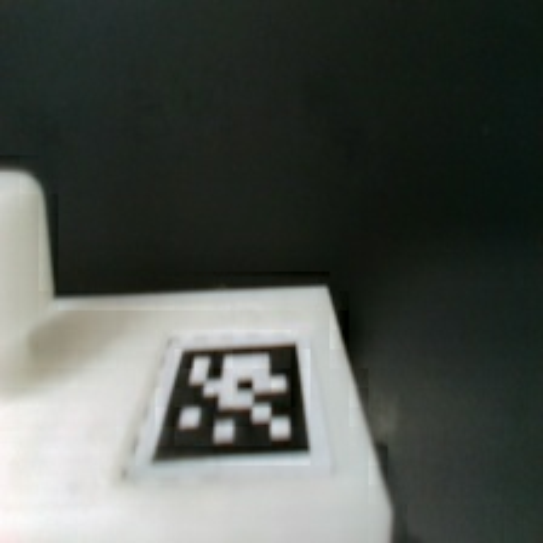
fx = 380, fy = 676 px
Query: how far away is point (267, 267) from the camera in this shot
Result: 9.2 cm
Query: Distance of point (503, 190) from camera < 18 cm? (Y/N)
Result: Y
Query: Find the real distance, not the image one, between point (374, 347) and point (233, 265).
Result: 3.6 cm
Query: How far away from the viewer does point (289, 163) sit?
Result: 8.7 cm
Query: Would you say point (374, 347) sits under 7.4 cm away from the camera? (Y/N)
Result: N
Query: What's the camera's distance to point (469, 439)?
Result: 9.9 cm
